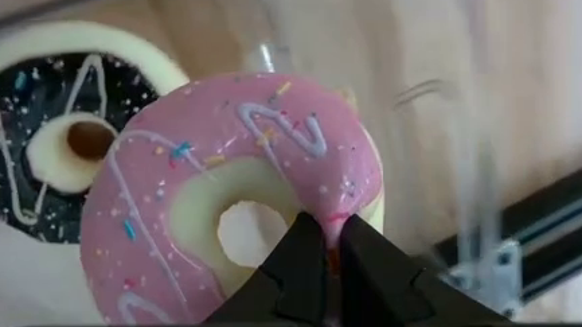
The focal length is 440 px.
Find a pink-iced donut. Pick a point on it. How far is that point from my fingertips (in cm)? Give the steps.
Where the fingertips would meet: at (336, 236), depth ≈ 10.9 cm
Pink-iced donut: at (247, 137), depth ≈ 10.0 cm
Forward = object depth − fingertip depth = 10.0 − 10.9 = -0.9 cm
Right of the fingertips ≈ -2.1 cm
Down from the fingertips ≈ -2.4 cm
Distance = √(forward² + right² + down²) = √((-0.9)² + (-2.1)² + (-2.4)²) = 3.3 cm
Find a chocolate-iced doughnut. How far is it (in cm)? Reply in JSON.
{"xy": [62, 82], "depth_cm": 13.6}
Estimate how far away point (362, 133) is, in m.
0.104
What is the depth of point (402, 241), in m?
0.256
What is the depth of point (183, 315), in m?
0.099
